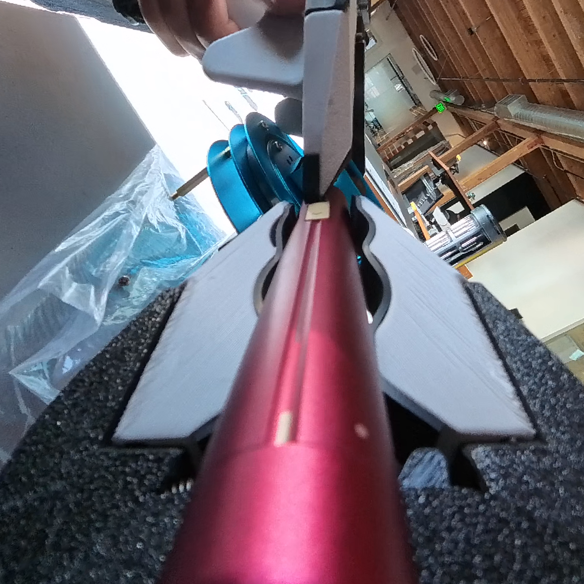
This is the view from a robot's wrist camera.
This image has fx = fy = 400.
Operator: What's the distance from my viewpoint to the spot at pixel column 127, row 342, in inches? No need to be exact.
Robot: 3 in.
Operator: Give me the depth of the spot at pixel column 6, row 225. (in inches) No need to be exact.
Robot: 6 in.
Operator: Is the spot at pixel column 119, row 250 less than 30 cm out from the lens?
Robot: Yes.
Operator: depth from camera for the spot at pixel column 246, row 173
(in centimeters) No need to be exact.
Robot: 19 cm.
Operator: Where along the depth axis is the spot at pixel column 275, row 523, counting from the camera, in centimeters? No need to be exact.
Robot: 5 cm.
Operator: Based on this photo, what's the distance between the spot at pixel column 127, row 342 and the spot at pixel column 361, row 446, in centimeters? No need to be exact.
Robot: 5 cm.
